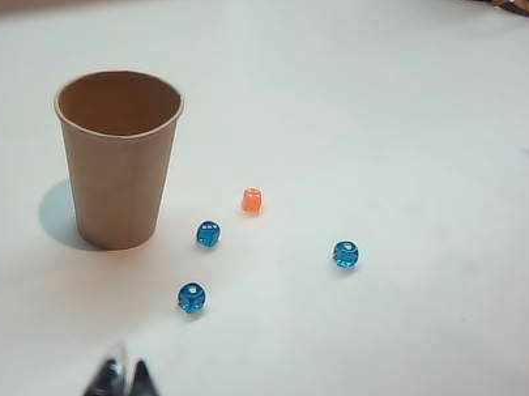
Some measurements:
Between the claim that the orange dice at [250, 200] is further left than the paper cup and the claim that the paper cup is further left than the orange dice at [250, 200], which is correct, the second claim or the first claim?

the second claim

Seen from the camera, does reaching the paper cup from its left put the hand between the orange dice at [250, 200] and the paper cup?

no

